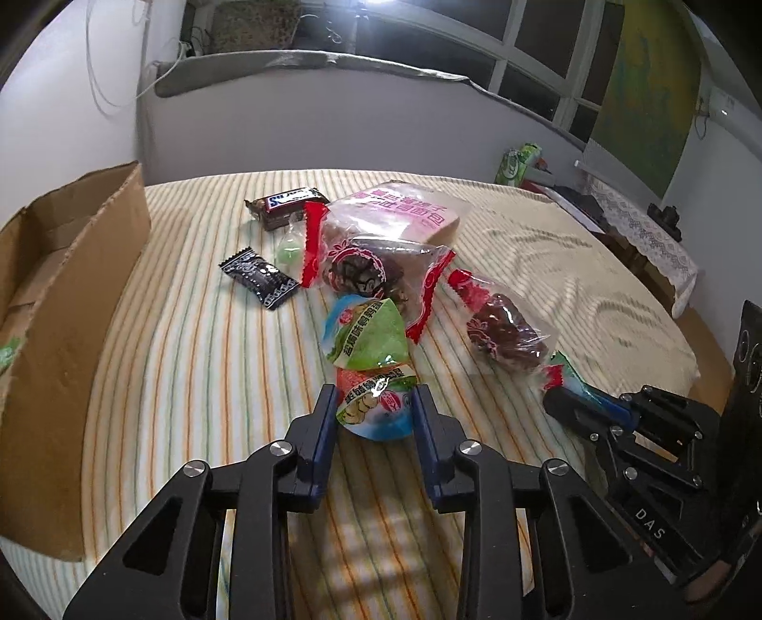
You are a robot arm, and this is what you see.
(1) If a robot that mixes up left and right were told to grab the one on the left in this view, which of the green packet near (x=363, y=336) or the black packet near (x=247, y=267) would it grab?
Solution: the green packet
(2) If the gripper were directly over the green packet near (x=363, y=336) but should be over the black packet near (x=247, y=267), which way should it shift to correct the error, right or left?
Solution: left
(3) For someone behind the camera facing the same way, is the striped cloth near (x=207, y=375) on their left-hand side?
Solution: yes
